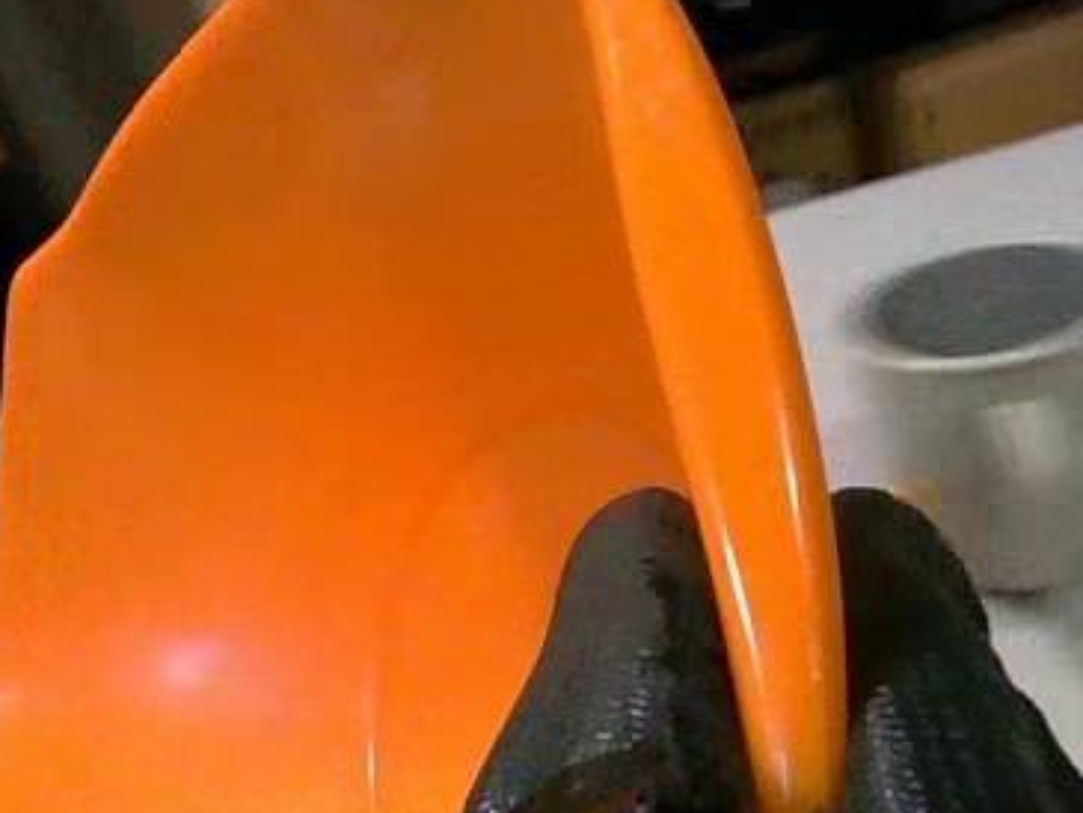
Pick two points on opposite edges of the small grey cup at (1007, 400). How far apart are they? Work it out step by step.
Real span ≈ 10.2 cm
Edge pixels: (981, 249), (1040, 591)
Span in pixels = √((1040 − 981)² + (591 − 249)²) = 347 px
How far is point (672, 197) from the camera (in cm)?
7.6
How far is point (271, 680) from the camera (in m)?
0.20
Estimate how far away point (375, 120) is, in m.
0.15
